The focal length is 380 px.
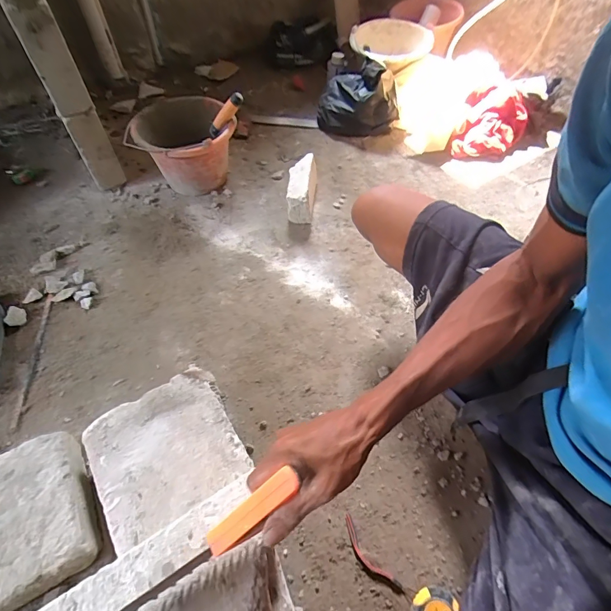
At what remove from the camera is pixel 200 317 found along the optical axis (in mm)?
798

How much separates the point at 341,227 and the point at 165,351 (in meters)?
0.511

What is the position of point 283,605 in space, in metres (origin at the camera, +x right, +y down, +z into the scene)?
(-0.026, 0.365, 0.460)

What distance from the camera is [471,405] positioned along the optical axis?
474mm

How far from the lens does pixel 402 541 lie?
56.0cm

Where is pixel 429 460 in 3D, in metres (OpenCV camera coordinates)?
(0.206, 0.256, 0.624)

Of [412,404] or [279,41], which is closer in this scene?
[412,404]

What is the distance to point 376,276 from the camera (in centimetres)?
85.5

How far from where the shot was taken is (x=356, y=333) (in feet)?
2.542

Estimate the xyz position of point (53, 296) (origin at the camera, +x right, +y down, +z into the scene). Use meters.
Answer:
(-0.558, -0.020, 0.834)

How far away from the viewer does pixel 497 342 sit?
37.1cm

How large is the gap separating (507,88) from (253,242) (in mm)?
911

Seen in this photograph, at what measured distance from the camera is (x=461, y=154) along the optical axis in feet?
3.644

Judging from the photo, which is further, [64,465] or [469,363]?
[64,465]

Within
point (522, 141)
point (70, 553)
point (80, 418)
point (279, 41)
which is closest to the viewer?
point (70, 553)

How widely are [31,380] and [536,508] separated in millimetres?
836

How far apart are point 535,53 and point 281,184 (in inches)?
40.87

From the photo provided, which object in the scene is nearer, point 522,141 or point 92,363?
point 92,363

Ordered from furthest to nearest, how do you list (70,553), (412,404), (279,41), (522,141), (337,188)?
(279,41) → (522,141) → (337,188) → (70,553) → (412,404)

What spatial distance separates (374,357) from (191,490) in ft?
1.303

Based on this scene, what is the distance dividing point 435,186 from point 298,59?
815 mm

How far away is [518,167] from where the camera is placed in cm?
110.3

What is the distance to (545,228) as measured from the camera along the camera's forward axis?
1.054 ft
